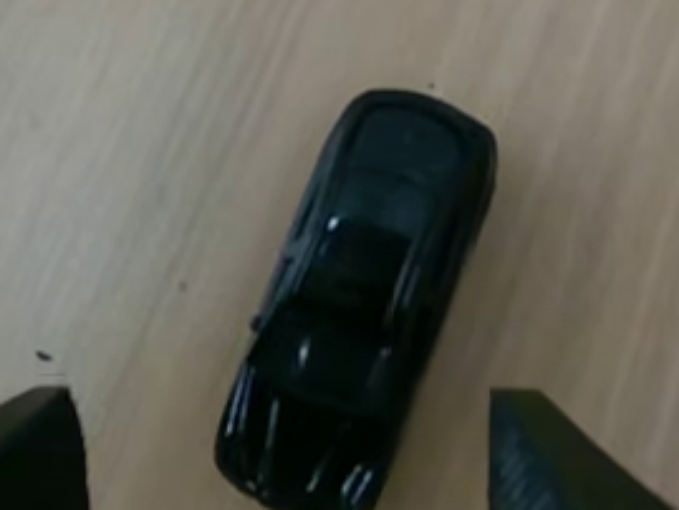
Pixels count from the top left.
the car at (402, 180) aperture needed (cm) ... 3
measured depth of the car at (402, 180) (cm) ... 15
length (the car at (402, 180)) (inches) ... 3
